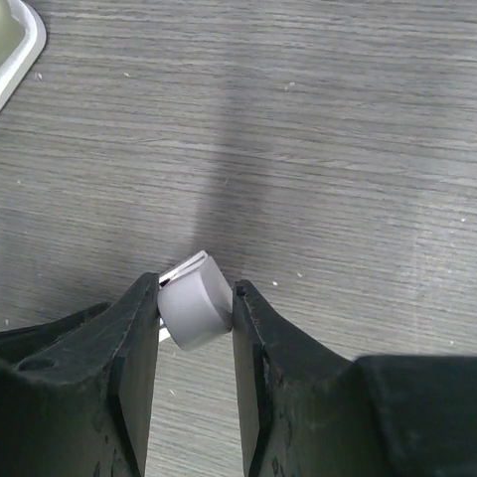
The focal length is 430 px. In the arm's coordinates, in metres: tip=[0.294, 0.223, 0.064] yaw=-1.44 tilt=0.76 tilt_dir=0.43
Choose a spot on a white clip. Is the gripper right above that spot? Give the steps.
White clip: at (194, 295)
Going straight down, the gripper lands at: (195, 288)
Offset right in the image ≈ 0.004 m
Offset up in the image ≈ 0.002 m
Image right, in the arm's axes = (cos(yaw), sin(yaw)) = (cos(-1.44), sin(-1.44)) = (0.130, -0.991)
Image up, in the arm's axes = (-sin(yaw), cos(yaw)) = (0.991, 0.130)
Move = offset right × image right + offset up × image up = 0.004 × (0.130, -0.991) + 0.002 × (0.991, 0.130) = (0.003, -0.004) m
Goal = tip + move = (0.294, 0.223) + (0.003, -0.004) = (0.297, 0.219) m
Length of the move = √(0.003² + (-0.004)²) = 0.005 m
Lined up (within 0.02 m)? 0.005 < 0.02, so yes
